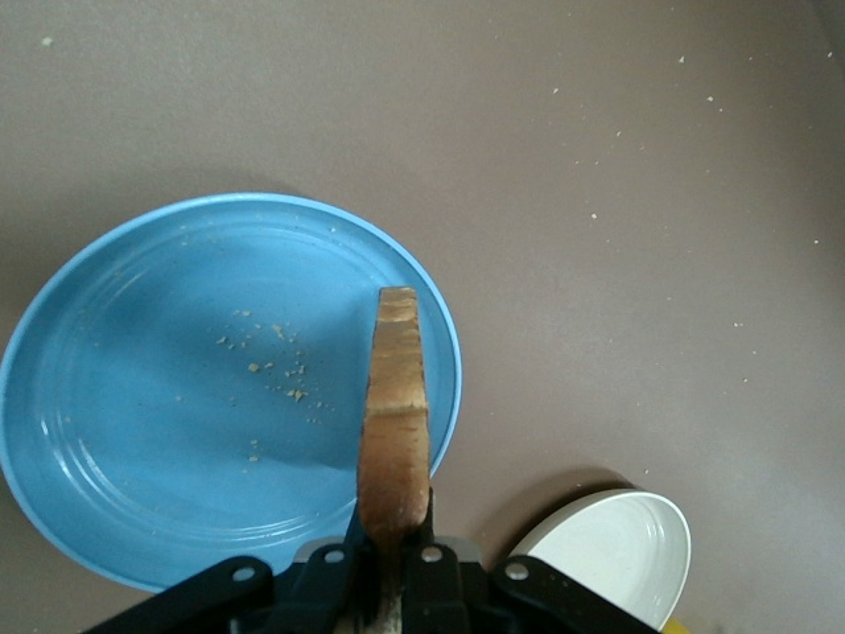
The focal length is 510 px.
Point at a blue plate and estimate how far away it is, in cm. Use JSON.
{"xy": [182, 375], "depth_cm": 22.9}
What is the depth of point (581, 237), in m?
0.306
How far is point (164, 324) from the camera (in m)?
0.220
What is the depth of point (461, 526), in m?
0.336
